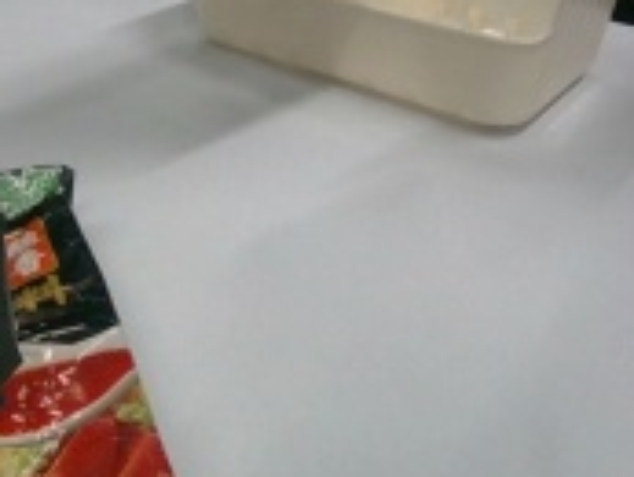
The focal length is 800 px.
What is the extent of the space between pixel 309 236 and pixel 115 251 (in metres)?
0.075

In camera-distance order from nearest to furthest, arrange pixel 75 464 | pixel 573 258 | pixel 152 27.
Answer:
pixel 75 464 → pixel 573 258 → pixel 152 27

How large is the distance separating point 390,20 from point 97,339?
0.237 metres

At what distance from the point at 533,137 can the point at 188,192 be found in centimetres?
17.7

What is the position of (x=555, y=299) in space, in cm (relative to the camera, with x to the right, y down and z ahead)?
(8.7, 2.2, 29.5)

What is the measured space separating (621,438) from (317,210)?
5.83 inches

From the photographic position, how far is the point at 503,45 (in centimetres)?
36.9

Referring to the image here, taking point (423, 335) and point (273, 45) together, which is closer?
point (423, 335)

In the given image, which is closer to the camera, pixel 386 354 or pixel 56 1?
pixel 386 354

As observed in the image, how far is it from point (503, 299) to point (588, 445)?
68mm

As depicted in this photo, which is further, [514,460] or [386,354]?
[386,354]

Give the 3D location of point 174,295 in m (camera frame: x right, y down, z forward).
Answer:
(-0.051, 0.020, 0.284)

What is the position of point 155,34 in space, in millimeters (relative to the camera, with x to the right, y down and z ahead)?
(-101, -127, 491)

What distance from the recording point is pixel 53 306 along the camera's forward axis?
238mm

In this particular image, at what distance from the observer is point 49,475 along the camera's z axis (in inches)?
7.30

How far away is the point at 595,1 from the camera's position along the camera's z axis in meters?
0.404

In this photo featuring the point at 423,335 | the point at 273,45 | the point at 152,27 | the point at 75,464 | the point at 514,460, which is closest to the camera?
the point at 75,464

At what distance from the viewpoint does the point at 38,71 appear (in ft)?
1.430

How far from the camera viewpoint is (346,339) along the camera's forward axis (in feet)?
0.884

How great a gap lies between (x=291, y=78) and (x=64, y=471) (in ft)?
0.976

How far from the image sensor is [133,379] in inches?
8.40

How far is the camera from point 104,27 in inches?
19.60

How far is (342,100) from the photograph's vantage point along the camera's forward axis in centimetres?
42.4
